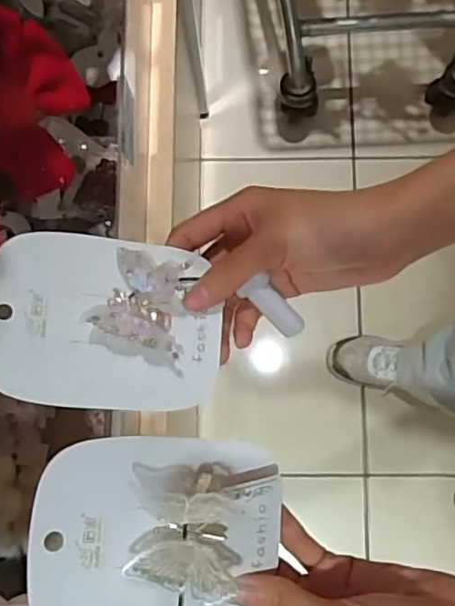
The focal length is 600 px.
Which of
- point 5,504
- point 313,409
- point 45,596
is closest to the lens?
point 45,596

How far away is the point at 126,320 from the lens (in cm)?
29.4

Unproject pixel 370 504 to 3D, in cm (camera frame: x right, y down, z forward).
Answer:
(25.8, 36.2, 106.2)

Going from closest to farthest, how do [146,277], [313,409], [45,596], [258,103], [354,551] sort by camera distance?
[45,596] → [146,277] → [354,551] → [313,409] → [258,103]

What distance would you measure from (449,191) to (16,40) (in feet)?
0.863

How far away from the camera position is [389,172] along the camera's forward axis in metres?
1.220

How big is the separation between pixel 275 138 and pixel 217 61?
214mm

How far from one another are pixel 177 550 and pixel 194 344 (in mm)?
105

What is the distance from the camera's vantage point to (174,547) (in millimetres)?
253

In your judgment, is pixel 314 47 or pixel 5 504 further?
pixel 314 47

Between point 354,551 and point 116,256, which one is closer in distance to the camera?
point 116,256

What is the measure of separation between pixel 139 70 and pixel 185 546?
0.673 meters

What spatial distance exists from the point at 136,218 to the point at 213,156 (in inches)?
21.38

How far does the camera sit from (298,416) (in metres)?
1.133

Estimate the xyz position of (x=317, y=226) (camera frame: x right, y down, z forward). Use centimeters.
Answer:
(4.3, -3.7, 29.0)

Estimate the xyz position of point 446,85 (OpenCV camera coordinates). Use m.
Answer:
(0.397, -0.393, 1.094)

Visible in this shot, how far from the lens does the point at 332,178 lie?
1246 millimetres

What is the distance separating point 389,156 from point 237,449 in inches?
41.66

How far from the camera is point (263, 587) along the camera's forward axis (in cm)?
27.6

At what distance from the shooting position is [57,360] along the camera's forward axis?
0.973 ft

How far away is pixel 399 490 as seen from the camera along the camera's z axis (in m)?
1.069

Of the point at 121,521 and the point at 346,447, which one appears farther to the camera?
the point at 346,447

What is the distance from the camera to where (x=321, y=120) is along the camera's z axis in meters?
1.255
